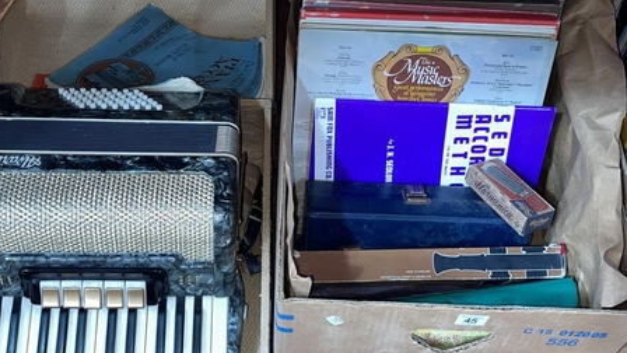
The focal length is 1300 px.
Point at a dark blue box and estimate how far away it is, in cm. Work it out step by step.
Pixel: (402, 217)
Opposite edges: (307, 212), (528, 237)
Size in the image = √((528 − 307)² + (237 − 212)²) = 222 px
Physical size ≈ 25.4 cm
Depth = focal length × physical size / size in the image = 1300 × 25.4 / 222 = 148.7 cm
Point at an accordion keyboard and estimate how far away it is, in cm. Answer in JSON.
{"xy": [94, 350], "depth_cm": 140.5}
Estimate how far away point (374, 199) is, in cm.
151.3
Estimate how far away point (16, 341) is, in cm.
140.4
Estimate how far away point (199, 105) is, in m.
1.437
